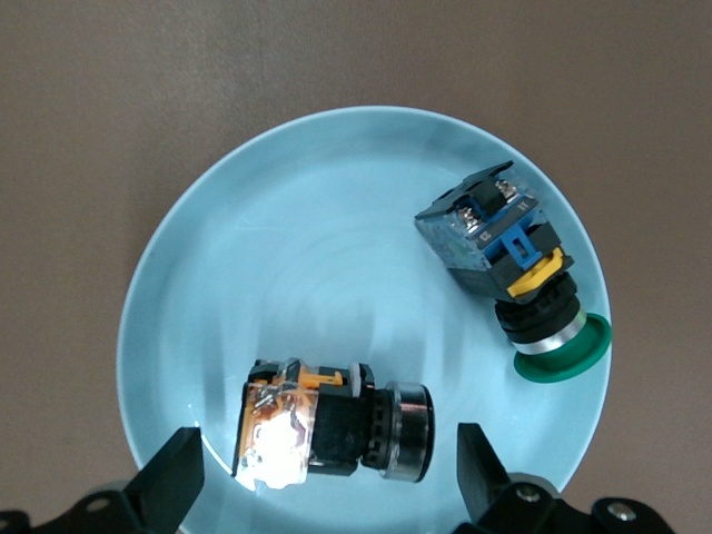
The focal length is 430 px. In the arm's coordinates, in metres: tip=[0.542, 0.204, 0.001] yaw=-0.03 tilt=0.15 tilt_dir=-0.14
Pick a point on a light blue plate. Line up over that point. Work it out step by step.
Light blue plate: pixel (293, 255)
Where the gripper would land: (332, 434)
Gap right in the picture ≈ -0.013 m
Gap up in the picture ≈ 0.068 m
Picture right, in the arm's axes = (cos(yaw), sin(yaw)) = (cos(-0.03), sin(-0.03)) = (1.000, -0.030)
Picture up, in the arm's axes = (-sin(yaw), cos(yaw)) = (0.030, 1.000)
Move = gap right × picture right + gap up × picture up = -0.013 × (1.000, -0.030) + 0.068 × (0.030, 1.000) = (-0.011, 0.068) m
New position = tip + move = (0.542, 0.204) + (-0.011, 0.068) = (0.531, 0.272) m
Distance to move = √((-0.011)² + 0.068²) = 0.069 m
Lined up before the move (within 0.02 m)? 0.069 ≥ 0.02, so no
